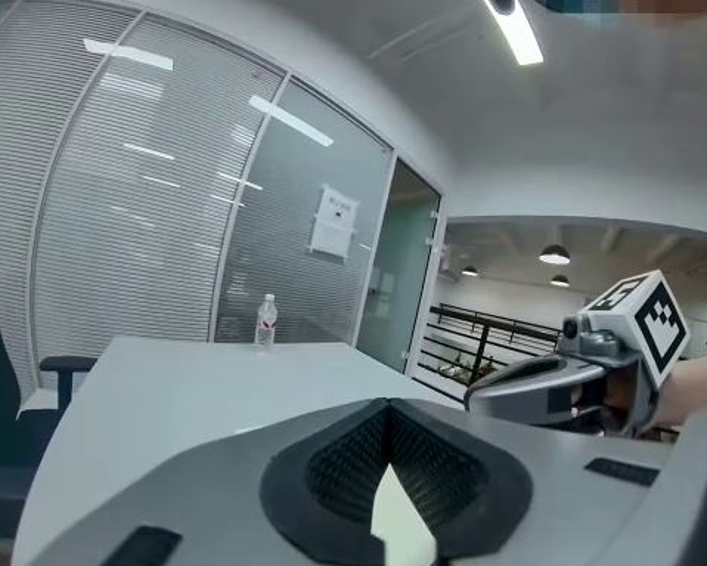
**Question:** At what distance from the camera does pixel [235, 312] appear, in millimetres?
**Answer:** 1283 mm

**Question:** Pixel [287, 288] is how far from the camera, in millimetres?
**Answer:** 1472 mm

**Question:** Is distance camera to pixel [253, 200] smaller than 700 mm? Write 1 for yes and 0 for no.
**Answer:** 0

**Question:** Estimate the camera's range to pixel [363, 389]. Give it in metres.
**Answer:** 0.678 m

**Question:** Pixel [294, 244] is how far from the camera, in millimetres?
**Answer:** 1462 mm

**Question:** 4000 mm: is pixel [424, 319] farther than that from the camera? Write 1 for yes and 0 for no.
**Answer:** 0

